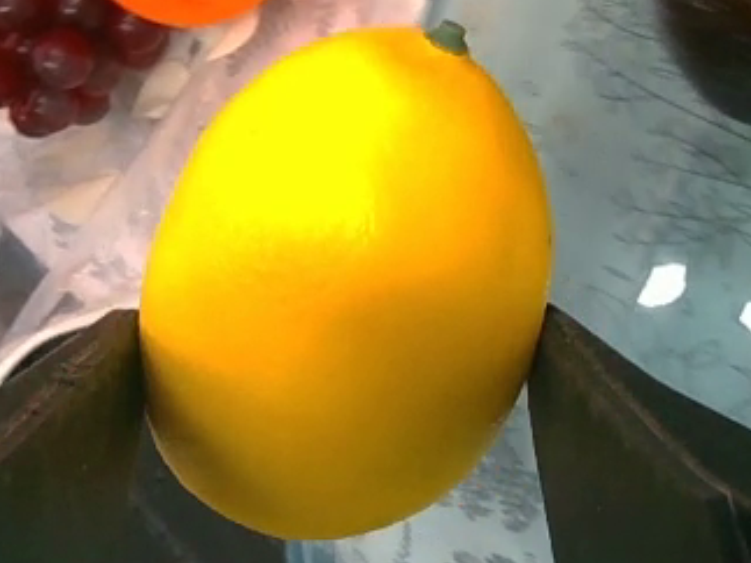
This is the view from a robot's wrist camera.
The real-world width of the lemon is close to 5.9 cm.
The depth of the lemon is 11.7 cm.
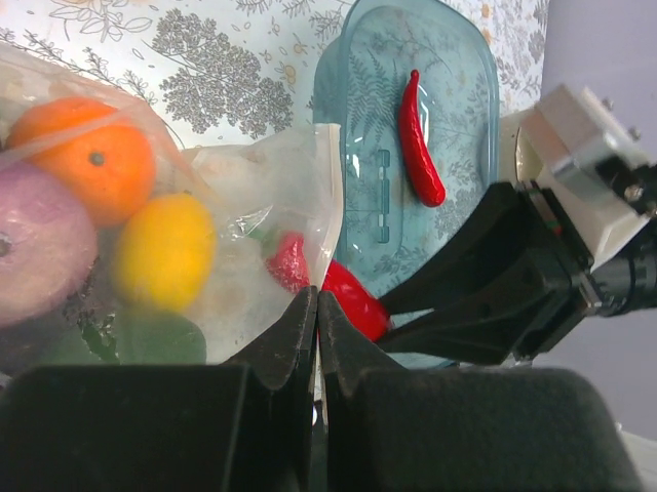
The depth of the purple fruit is 18.8 cm.
